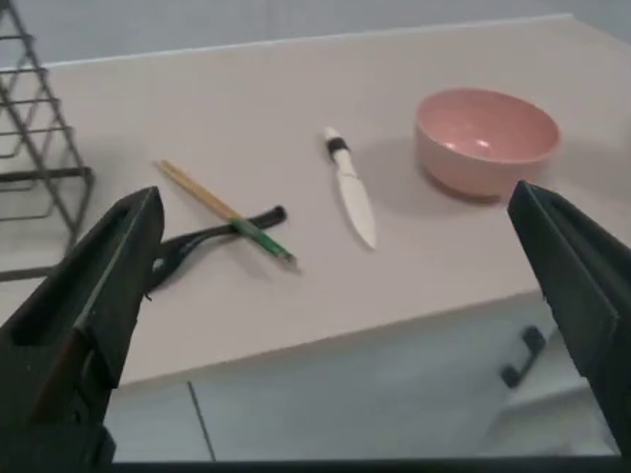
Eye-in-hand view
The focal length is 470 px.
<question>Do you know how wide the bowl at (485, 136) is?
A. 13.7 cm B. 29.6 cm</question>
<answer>A</answer>
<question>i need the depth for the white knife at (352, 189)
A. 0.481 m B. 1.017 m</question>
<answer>A</answer>
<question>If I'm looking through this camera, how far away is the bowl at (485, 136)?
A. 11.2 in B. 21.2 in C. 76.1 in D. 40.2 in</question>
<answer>B</answer>
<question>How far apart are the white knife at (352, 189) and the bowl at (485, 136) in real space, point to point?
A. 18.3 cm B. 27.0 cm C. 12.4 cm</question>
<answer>A</answer>
